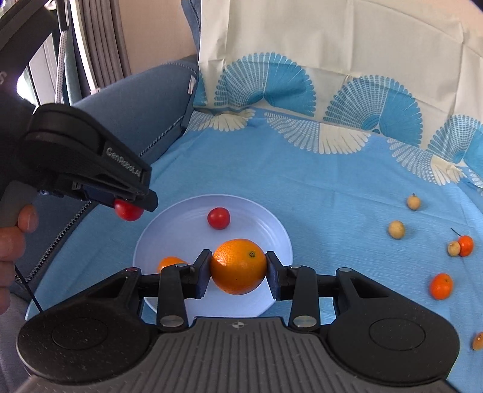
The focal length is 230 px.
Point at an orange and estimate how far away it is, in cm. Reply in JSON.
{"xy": [238, 262], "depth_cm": 11.5}
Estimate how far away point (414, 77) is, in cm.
35.6
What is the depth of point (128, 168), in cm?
11.9
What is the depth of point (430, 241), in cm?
27.1
